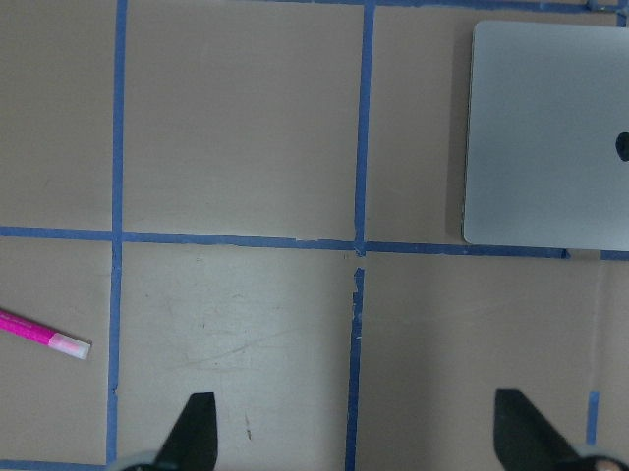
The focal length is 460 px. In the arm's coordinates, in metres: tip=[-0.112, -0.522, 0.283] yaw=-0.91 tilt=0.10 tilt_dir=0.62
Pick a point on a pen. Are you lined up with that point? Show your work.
Pen: at (12, 323)
Spot straight below the gripper: (331, 290)
Error right in the image ≈ -0.315 m
Error up in the image ≈ -0.025 m
Image right, in the arm's axes = (cos(yaw), sin(yaw)) = (cos(-0.91), sin(-0.91)) = (0.614, -0.790)
Image up, in the arm's axes = (-sin(yaw), cos(yaw)) = (0.790, 0.614)
Move = error right × image right + error up × image up = -0.315 × (0.614, -0.790) + (-0.025) × (0.790, 0.614) = (-0.213, 0.234) m
Goal = tip + move = (-0.112, -0.522) + (-0.213, 0.234) = (-0.325, -0.288) m
Distance to move = √((-0.213)² + 0.234²) = 0.316 m
Lined up (within 0.02 m)? 0.316 ≥ 0.02, so no
